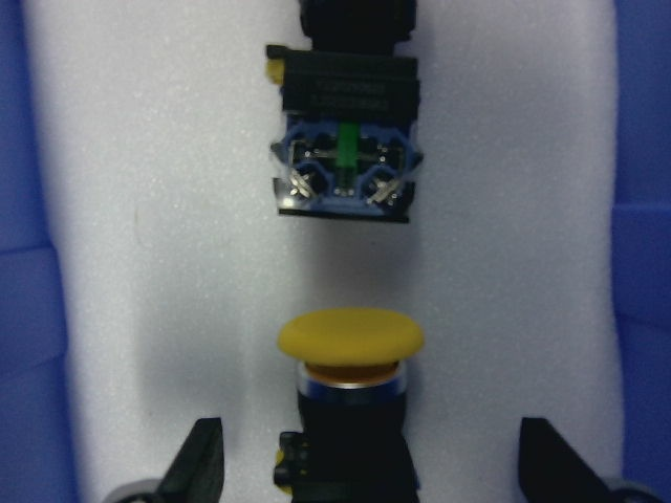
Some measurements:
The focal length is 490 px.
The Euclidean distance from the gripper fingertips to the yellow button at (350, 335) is 2 inches.
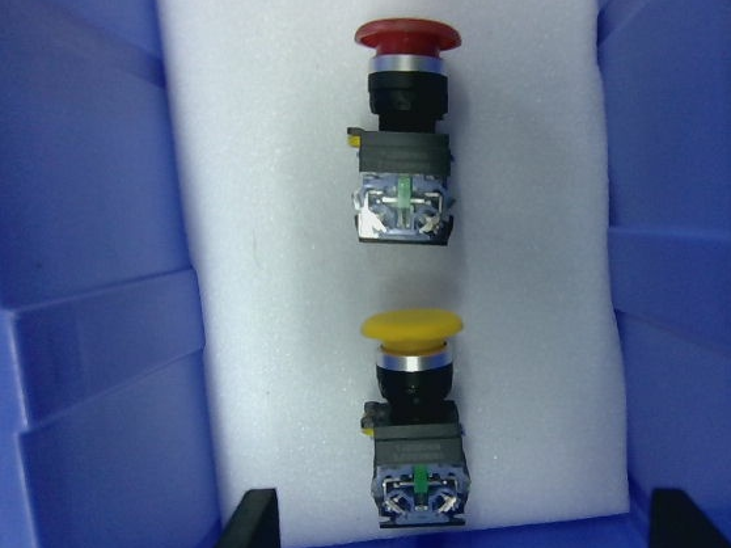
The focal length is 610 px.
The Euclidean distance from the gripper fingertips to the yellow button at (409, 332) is 3 inches.
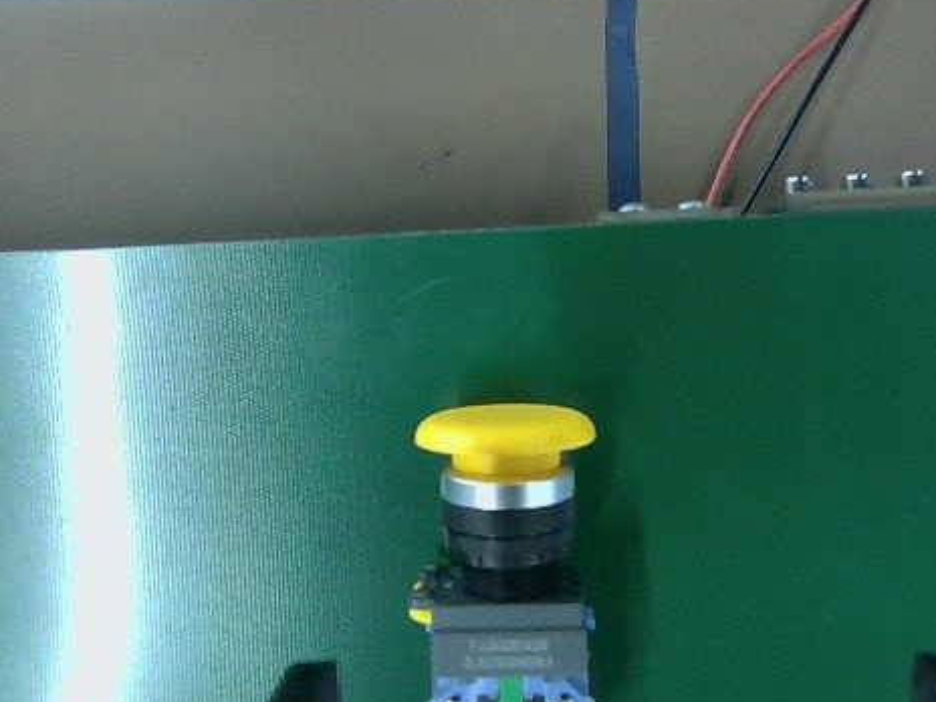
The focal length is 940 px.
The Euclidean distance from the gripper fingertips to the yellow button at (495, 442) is 3 inches.
